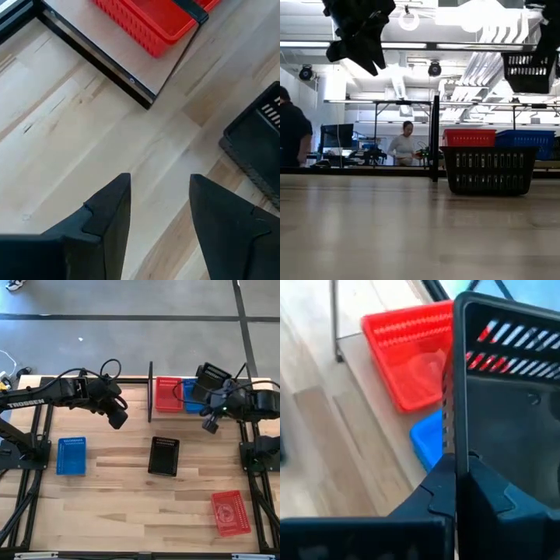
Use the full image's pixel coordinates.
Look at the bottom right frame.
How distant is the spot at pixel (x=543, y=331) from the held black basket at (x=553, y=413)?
2.9 inches.

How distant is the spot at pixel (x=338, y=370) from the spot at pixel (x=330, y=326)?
2.8 inches.

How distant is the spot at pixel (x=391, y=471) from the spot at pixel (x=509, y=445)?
8.0 inches.

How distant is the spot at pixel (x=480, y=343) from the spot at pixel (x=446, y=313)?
9.4 inches.

